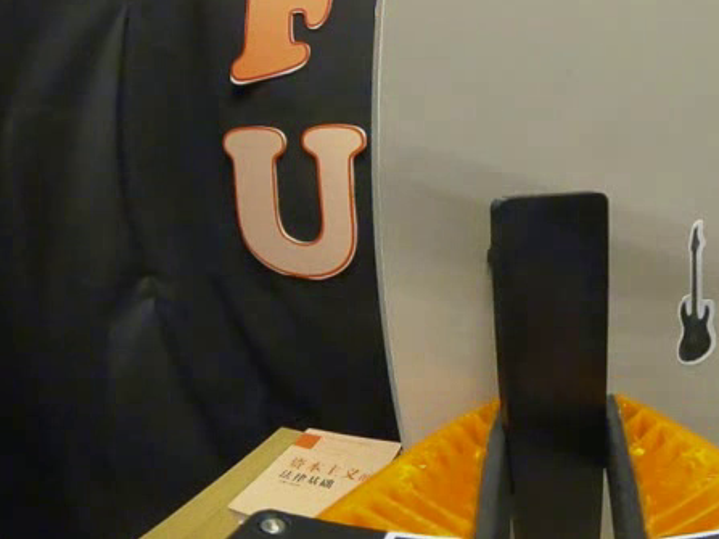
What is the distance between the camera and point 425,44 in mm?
135

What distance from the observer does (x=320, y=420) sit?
1.03 meters

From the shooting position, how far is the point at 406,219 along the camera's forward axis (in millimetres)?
147

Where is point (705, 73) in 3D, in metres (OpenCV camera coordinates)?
(0.116, -0.077, 0.140)

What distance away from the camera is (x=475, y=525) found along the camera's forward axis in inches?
3.93

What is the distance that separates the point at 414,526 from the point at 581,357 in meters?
0.07

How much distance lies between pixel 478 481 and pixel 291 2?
0.96 m

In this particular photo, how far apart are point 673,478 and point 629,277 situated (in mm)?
84

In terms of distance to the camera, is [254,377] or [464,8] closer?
[464,8]

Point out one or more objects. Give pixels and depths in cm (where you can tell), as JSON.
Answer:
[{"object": "booklet", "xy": [319, 473]}, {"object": "shoe cabinet door", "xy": [554, 63], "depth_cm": 13.9}]

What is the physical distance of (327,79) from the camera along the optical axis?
33.31 inches

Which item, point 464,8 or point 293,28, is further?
point 293,28

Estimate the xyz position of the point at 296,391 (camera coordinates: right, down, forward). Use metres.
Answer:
(-0.141, 0.279, 1.042)

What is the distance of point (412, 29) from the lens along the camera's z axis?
13.4 cm

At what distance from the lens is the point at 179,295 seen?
1085 millimetres

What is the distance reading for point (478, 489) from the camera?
11.5 cm

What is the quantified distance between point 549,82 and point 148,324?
1.08 metres
